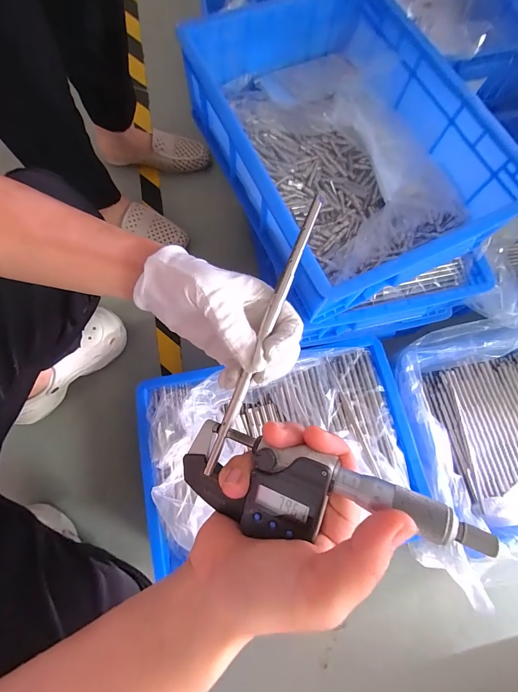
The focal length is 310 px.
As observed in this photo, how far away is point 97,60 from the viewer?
0.485 metres

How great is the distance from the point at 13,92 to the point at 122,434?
0.536m

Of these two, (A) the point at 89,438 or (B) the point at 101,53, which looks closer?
(B) the point at 101,53

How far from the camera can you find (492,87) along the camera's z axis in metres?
0.611

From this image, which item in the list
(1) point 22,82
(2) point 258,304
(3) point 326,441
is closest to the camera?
(3) point 326,441

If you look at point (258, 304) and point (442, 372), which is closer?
point (258, 304)

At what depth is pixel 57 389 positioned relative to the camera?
52.5cm

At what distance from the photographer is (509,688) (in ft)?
1.529

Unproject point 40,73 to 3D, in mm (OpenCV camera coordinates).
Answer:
(-260, -324, 369)

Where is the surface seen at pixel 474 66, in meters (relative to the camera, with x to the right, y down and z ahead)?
(0.385, -0.498, 0.554)

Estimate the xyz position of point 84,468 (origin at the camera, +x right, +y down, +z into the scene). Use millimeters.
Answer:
(-323, 227, 576)

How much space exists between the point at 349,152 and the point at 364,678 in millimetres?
794

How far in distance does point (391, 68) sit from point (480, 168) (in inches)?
7.55

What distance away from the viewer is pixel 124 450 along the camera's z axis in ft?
1.962

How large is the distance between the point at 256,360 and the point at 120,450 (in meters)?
0.521

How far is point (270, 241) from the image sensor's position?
44.8 centimetres

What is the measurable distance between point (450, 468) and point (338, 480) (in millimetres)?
403

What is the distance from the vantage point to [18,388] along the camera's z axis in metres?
0.353

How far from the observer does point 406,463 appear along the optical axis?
46.4 centimetres

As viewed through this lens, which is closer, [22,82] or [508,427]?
[22,82]

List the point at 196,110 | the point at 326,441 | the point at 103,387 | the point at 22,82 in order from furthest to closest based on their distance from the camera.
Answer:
1. the point at 103,387
2. the point at 196,110
3. the point at 22,82
4. the point at 326,441

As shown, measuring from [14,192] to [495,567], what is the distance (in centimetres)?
75.2

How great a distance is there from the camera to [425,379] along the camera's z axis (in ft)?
1.870
